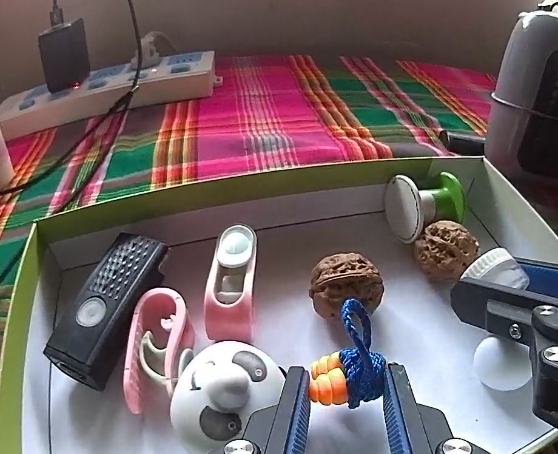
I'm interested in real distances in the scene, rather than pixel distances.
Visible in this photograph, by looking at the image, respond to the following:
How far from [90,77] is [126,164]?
16.7 centimetres

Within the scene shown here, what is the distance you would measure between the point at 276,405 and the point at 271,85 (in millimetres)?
317

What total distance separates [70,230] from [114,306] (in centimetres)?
5.4

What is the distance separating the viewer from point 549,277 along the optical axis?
0.405 feet

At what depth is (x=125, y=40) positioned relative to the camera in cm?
41.7

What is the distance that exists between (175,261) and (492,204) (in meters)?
0.172

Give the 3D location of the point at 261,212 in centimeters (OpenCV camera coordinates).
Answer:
(-0.9, -0.7, 18.2)

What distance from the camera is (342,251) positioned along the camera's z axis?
0.589 ft

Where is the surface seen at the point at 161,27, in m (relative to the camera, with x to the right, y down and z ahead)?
(-0.160, -0.259, 0.418)

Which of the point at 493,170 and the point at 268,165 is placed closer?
the point at 493,170

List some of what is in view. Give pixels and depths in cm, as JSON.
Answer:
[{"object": "black remote", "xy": [109, 301], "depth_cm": 13.1}, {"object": "plaid cloth", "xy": [285, 113], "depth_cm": 29.9}, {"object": "white-and-green spool", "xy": [424, 200], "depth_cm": 17.0}, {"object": "pink-and-white holder", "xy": [230, 279], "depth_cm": 14.5}, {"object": "pink clip", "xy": [157, 344], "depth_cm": 13.2}, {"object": "walnut", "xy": [346, 283], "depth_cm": 13.8}]

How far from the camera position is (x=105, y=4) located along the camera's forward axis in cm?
37.9

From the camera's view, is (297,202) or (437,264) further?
(297,202)

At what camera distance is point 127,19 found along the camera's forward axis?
0.399 metres

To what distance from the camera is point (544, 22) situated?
0.166 meters

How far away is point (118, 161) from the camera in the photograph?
0.814 feet

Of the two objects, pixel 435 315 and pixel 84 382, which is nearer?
pixel 84 382

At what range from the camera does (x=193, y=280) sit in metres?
0.166
